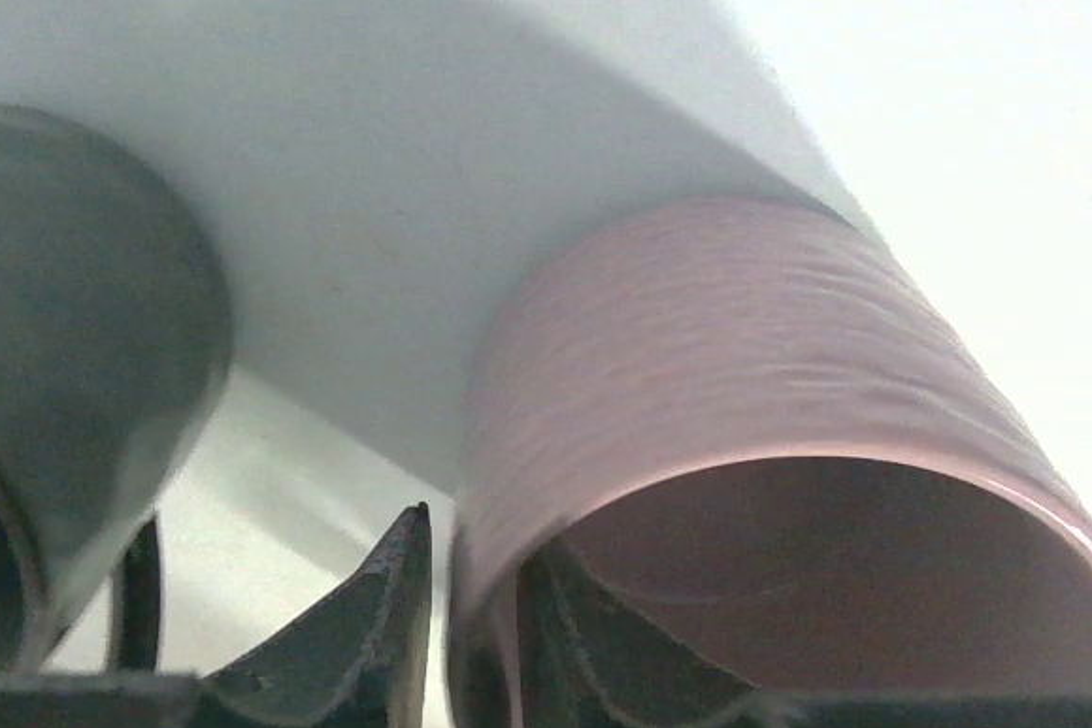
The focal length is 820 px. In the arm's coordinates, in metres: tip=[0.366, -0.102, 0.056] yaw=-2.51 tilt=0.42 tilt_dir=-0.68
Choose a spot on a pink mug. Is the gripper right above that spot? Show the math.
Pink mug: pixel (744, 425)
Where the gripper would land: (473, 528)
Error right in the picture ≈ 0.035 m
Error up in the picture ≈ 0.043 m
Picture right, in the arm's axes = (cos(yaw), sin(yaw)) = (cos(-2.51), sin(-2.51)) = (-0.807, -0.590)
Picture up, in the arm's axes = (-sin(yaw), cos(yaw)) = (0.590, -0.807)
Move = error right × picture right + error up × picture up = 0.035 × (-0.807, -0.590) + 0.043 × (0.590, -0.807) = (-0.003, -0.055) m
Goal = tip + move = (0.366, -0.102) + (-0.003, -0.055) = (0.363, -0.157) m
Distance to move = √((-0.003)² + (-0.055)²) = 0.055 m
Lined up (within 0.02 m)? 0.055 ≥ 0.02, so no
